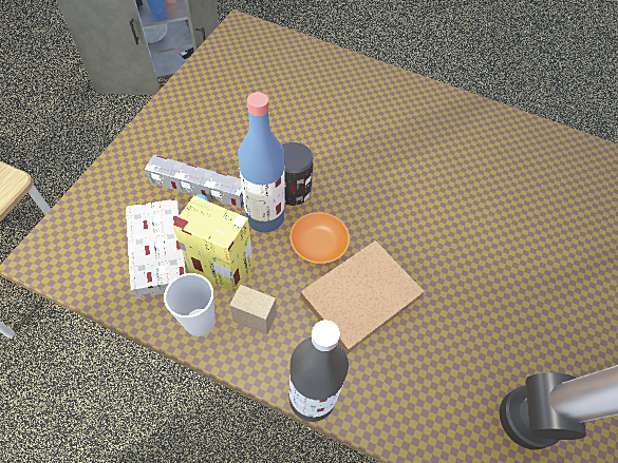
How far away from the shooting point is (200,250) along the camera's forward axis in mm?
790

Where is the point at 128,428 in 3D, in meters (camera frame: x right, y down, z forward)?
(-0.603, 0.659, 1.615)

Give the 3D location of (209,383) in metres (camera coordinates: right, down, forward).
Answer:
(-0.350, 0.535, 1.706)

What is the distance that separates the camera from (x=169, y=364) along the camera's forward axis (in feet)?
5.694

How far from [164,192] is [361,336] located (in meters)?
0.487

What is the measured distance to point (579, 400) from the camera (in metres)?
0.628

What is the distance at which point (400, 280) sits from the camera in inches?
34.49

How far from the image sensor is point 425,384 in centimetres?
80.4

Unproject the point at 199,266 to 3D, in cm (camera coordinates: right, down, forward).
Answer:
(-19.0, 6.1, 84.8)

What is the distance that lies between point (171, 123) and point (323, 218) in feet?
1.351

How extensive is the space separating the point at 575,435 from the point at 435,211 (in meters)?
0.474

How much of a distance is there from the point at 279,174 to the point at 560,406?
1.784 feet

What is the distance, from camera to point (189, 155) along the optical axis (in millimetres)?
1040

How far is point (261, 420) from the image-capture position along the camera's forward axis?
164.6cm

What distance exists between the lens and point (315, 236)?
3.094 feet

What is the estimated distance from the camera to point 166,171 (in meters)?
0.960

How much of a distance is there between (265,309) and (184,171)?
34.7 cm
